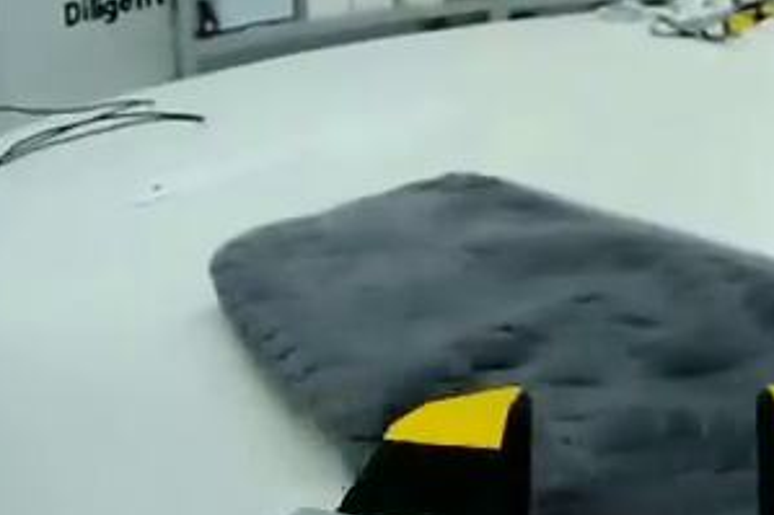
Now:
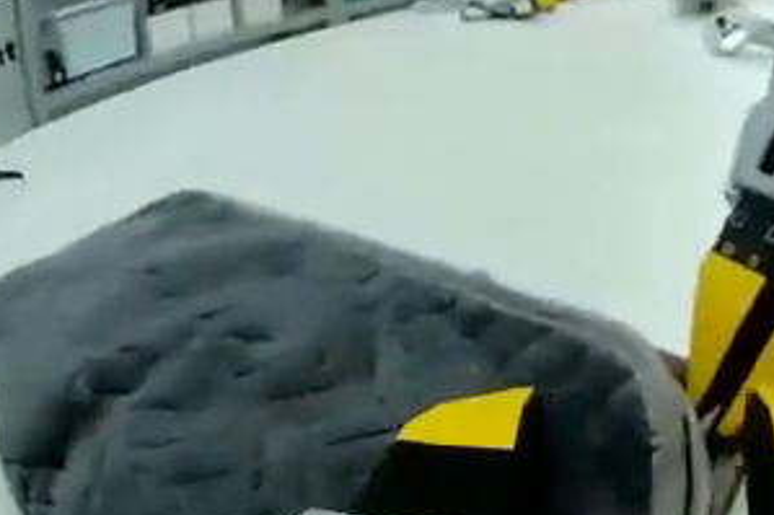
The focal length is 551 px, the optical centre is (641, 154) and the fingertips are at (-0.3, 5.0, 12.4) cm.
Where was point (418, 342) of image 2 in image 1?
out of view
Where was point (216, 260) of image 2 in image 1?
[560, 249]
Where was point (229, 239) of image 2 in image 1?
[561, 229]
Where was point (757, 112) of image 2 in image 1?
out of view
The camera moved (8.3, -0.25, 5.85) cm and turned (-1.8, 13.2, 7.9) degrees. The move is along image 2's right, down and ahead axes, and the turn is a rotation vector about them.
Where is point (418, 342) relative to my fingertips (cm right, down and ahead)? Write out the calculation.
Match in image 1: out of view, so can't triangulate
Depth by eye ≈ 15.3 cm
Right of the camera ≈ -6.9 cm
Down from the camera ≈ 5.8 cm
Offset = (right, down, depth) - fingertips = (-6.9, 5.8, 15.3) - (-0.3, 5.0, 12.4) = (-6.6, 0.8, 2.9) cm
If I closed now, would that point be between the fingertips? no
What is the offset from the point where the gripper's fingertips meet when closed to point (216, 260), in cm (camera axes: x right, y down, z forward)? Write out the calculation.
Match in image 1: (560, 249)
Lens distortion: too large to triangulate
Depth by eye ≈ 17.7 cm
Right of the camera ≈ -17.8 cm
Down from the camera ≈ 4.4 cm
Offset = (right, down, depth) - fingertips = (-17.8, 4.4, 17.7) - (-0.3, 5.0, 12.4) = (-17.5, -0.6, 5.3) cm
If I closed now, would that point be between the fingertips? no
